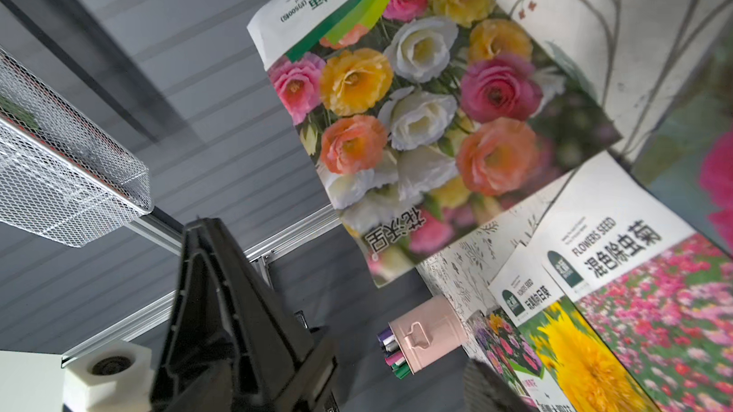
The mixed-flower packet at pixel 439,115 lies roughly 11.0 centimetres from the fingertips.
